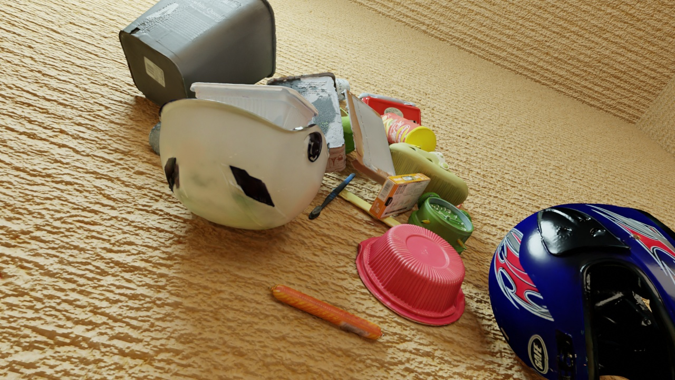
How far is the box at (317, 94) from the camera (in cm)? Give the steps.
Endpoints: (306, 74), (381, 183)
Physical size ≈ 24.3 cm
Size in pixels = √((381 - 306)² + (183 - 74)²) = 132 px
Focal length ≈ 480 px
Distance = focal length · physical size / size in pixels = 480 · 24.3 / 132 = 88.4 cm
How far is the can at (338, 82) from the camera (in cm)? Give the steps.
Endpoints: (302, 77), (343, 100)
Physical size ≈ 12.3 cm
Size in pixels = √((343 - 302)² + (100 - 77)²) = 47 px
Distance = focal length · physical size / size in pixels = 480 · 12.3 / 47 = 125.6 cm
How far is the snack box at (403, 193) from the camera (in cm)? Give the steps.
Endpoints: (371, 214), (430, 178)
Physical size ≈ 12.8 cm
Size in pixels = √((430 - 371)² + (214 - 178)²) = 69 px
Distance = focal length · physical size / size in pixels = 480 · 12.8 / 69 = 89.0 cm
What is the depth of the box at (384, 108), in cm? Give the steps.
Endpoints: (358, 97), (420, 111)
Physical size ≈ 17.2 cm
Size in pixels = √((420 - 358)² + (111 - 97)²) = 64 px
Distance = focal length · physical size / size in pixels = 480 · 17.2 / 64 = 129.0 cm
